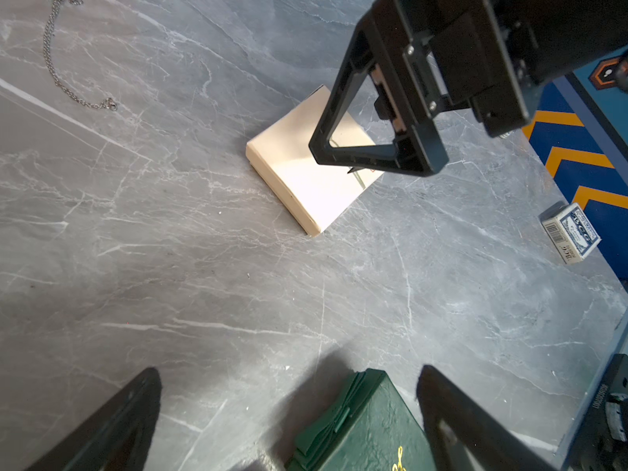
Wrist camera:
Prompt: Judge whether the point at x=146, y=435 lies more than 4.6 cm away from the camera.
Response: yes

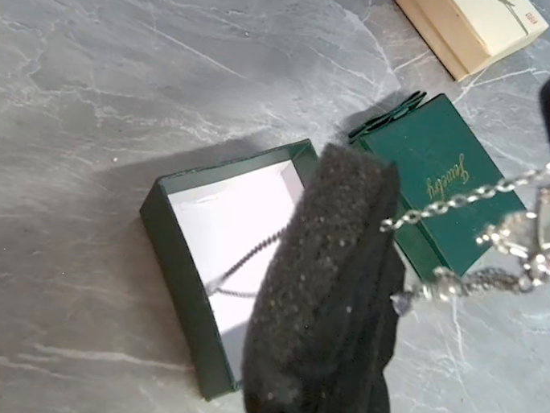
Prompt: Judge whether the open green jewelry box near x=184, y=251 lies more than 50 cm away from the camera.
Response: no

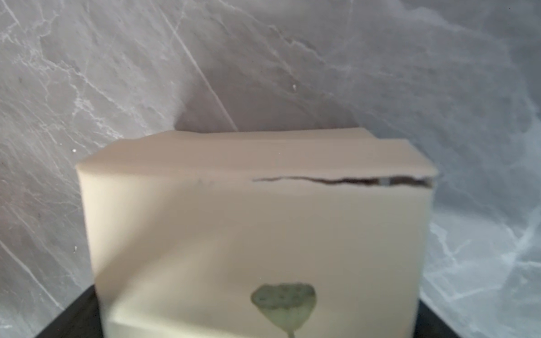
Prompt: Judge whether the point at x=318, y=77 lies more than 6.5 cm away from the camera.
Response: yes

